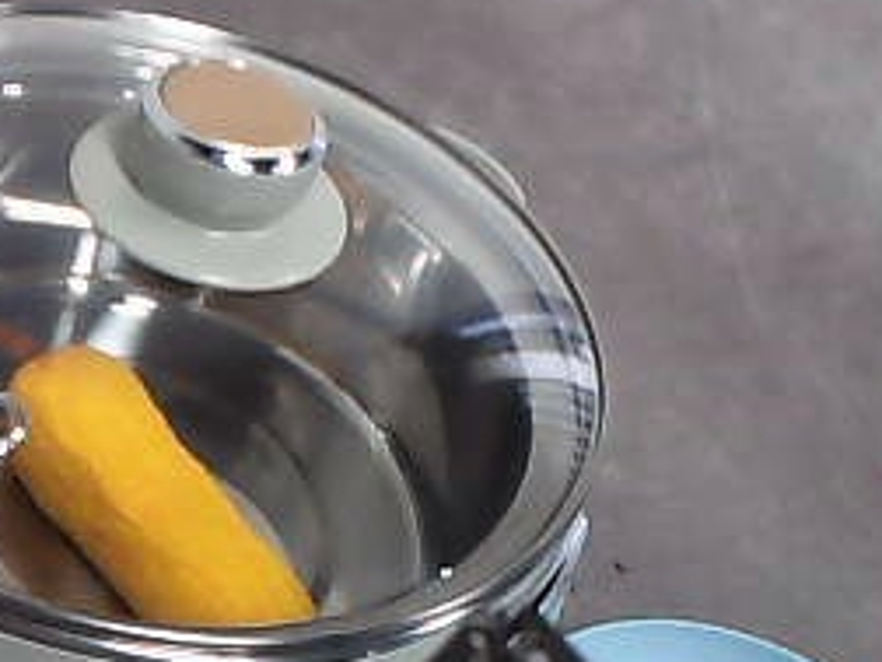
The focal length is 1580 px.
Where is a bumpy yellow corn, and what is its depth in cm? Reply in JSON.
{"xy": [103, 460], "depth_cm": 43.6}
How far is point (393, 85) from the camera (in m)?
0.791
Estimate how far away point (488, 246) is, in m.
0.492
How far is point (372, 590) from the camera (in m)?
0.483
